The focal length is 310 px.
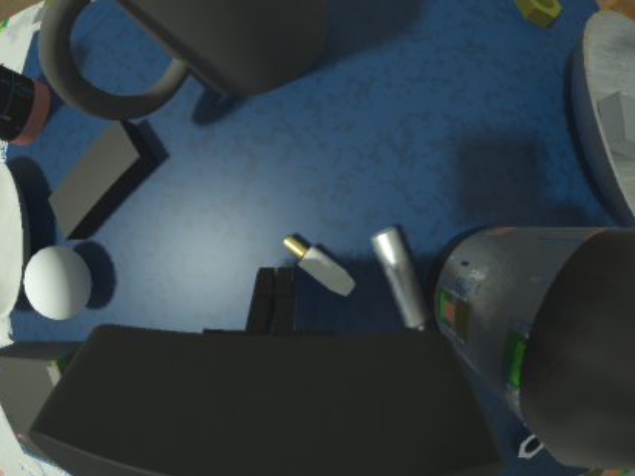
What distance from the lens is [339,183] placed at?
13.5cm

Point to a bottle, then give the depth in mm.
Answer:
(577, 336), 40 mm

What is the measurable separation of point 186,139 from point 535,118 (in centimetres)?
18.0

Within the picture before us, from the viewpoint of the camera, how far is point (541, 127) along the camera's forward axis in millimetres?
128

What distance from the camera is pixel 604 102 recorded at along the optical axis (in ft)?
0.37

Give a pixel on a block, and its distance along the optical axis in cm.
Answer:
[101,180], 12.3 cm

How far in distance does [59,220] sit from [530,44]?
0.28m

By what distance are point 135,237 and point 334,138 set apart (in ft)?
0.36

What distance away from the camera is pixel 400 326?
0.14 metres

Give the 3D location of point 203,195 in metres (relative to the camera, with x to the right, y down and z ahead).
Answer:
(-0.053, -0.020, 0.138)

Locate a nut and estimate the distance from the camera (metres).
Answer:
(522, 439), 0.126 metres

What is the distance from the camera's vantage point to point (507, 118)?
0.13 m

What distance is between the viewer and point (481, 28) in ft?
0.42

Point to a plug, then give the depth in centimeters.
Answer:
(320, 266), 12.6 centimeters

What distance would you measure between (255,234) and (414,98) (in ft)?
0.32

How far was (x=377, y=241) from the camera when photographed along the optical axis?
4.89 inches

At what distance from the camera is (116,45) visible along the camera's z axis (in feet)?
0.45

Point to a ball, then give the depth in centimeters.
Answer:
(57,282), 11.1 centimeters

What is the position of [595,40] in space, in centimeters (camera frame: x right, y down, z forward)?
(16.3, -10.7, 10.2)

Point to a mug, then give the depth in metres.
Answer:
(195,5), 0.065 metres
